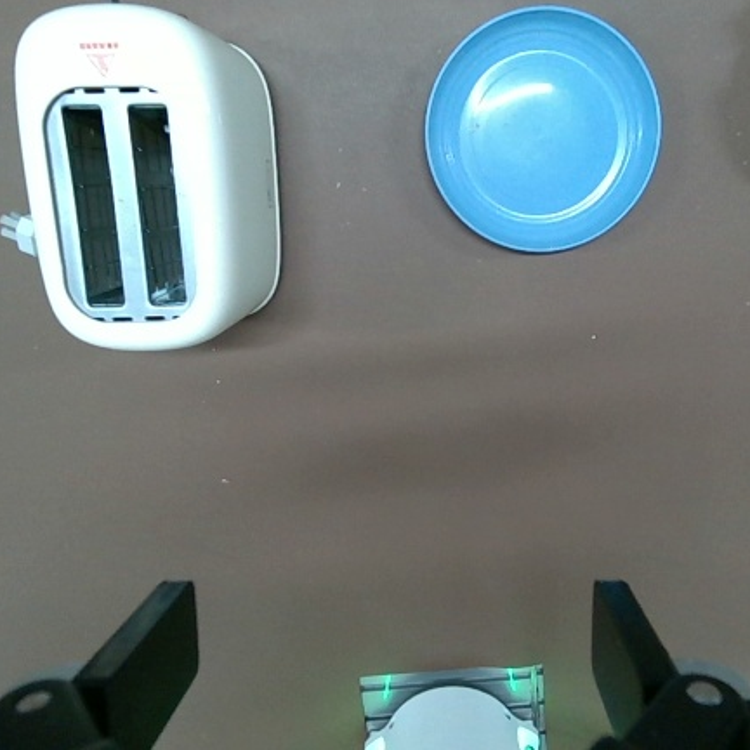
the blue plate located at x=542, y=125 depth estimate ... 0.578 metres
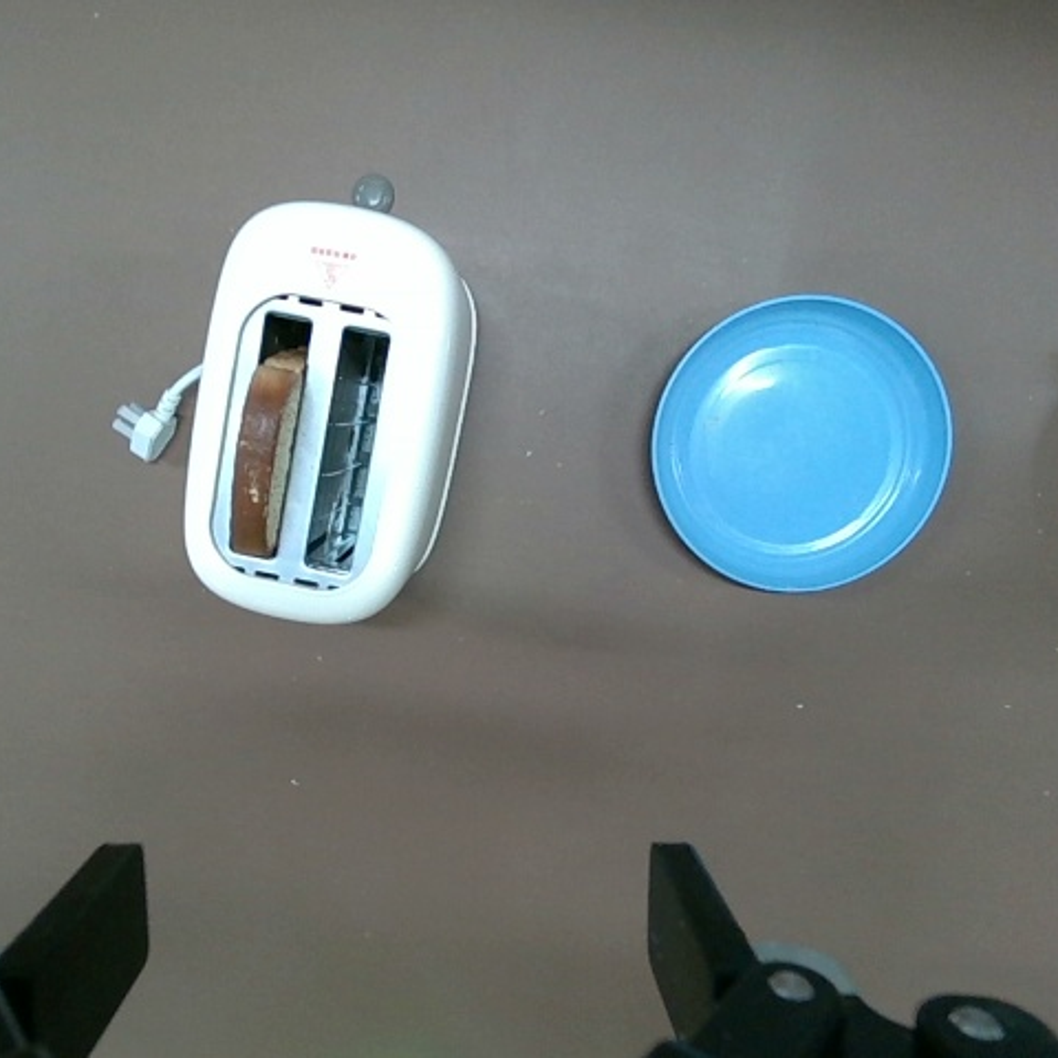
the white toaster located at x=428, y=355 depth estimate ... 0.444 metres
